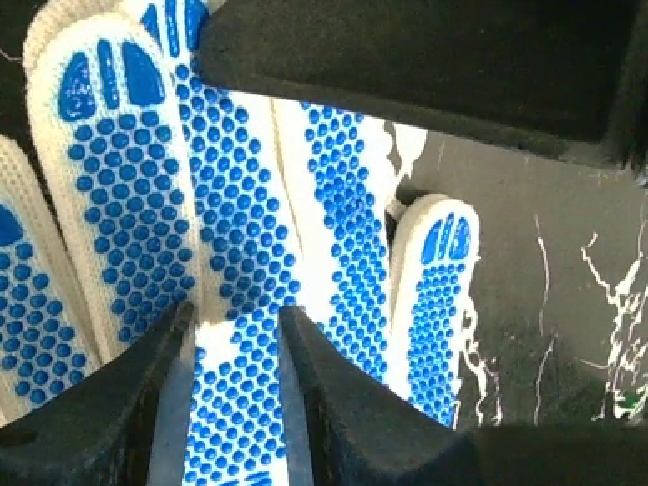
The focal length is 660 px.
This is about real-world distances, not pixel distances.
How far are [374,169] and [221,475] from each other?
87mm

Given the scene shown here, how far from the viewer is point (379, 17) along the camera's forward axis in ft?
0.374

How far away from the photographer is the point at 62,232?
0.124 m

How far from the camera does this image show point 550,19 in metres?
0.103

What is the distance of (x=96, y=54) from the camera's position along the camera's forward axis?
0.368 ft

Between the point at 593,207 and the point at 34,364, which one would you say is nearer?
the point at 34,364

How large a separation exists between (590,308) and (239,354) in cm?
18.6

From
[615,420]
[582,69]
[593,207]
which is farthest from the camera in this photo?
[615,420]

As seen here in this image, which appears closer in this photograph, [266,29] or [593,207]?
[266,29]

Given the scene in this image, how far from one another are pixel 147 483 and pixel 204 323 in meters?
0.072

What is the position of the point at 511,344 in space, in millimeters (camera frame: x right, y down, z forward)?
(70, 38, 258)

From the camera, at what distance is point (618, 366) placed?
32.3 cm

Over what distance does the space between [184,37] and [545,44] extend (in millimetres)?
66

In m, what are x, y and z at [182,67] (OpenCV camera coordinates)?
(-0.028, -0.035, 0.129)

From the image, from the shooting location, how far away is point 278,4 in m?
0.121

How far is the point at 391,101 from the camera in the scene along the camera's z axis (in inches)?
4.49

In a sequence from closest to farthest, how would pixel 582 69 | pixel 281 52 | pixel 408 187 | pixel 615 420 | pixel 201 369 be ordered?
pixel 582 69 < pixel 281 52 < pixel 201 369 < pixel 408 187 < pixel 615 420

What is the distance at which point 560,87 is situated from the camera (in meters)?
0.104

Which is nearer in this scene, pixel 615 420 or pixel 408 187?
pixel 408 187

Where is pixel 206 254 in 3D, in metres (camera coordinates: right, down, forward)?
(-0.026, 0.003, 0.144)

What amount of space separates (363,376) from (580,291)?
203 mm

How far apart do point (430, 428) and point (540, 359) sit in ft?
0.681

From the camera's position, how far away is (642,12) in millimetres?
89
